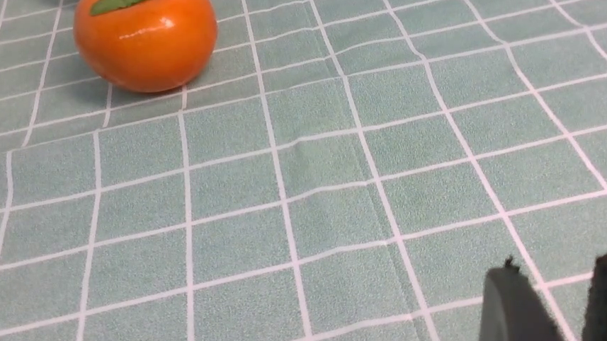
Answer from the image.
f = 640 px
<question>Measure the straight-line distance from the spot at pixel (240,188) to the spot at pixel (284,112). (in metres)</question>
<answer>Approximately 0.059 m</answer>
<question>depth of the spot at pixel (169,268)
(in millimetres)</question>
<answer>Approximately 294 mm</answer>
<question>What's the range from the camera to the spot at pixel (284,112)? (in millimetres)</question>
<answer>Approximately 359 mm</answer>
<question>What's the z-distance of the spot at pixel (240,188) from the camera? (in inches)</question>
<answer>Approximately 12.7 in</answer>
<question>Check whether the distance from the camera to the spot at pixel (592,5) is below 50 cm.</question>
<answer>Yes</answer>
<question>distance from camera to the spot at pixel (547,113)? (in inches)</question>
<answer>Approximately 12.8 in</answer>
